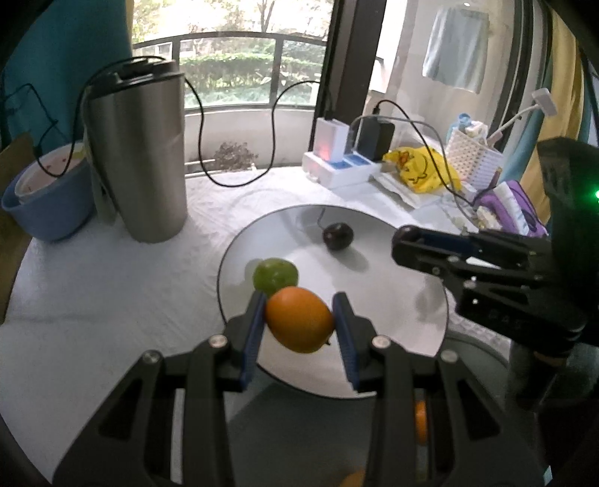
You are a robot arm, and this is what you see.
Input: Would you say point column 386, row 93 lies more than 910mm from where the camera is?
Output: Yes.
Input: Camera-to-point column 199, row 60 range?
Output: 1107mm.
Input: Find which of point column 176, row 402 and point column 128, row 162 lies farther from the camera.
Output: Point column 128, row 162.
